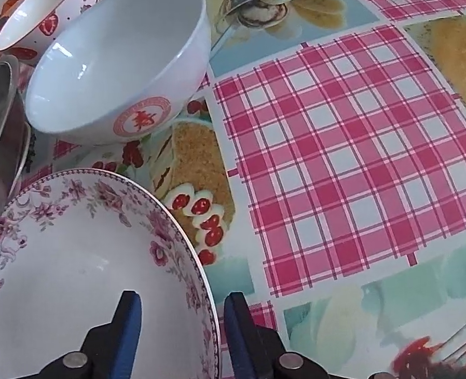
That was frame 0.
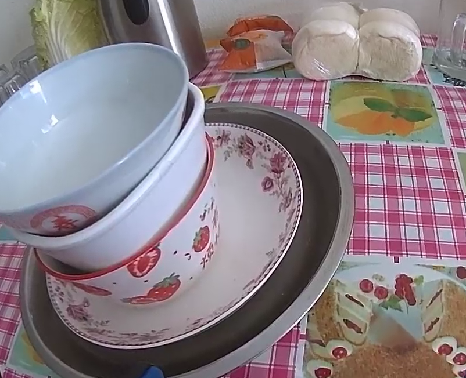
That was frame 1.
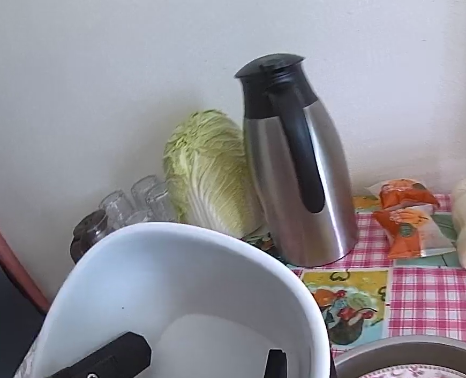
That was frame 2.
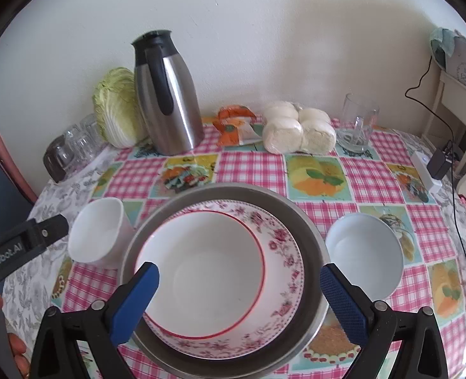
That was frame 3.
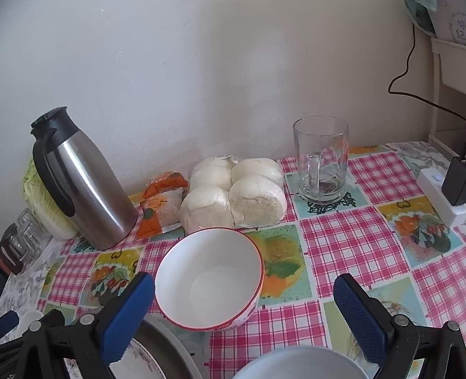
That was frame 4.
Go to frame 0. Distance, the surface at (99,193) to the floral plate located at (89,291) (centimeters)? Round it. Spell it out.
Five centimetres

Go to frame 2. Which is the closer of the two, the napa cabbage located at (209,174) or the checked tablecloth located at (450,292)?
The checked tablecloth

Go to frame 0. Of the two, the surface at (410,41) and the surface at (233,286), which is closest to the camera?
The surface at (233,286)

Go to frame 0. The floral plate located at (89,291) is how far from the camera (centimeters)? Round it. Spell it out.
Fourteen centimetres

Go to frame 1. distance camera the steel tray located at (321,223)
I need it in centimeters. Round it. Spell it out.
Eighteen centimetres

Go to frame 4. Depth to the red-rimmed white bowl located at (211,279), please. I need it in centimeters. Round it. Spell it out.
Twenty-four centimetres

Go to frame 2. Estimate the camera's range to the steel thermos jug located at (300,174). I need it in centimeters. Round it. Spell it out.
Thirty-two centimetres

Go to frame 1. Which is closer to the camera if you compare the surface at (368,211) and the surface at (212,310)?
The surface at (212,310)

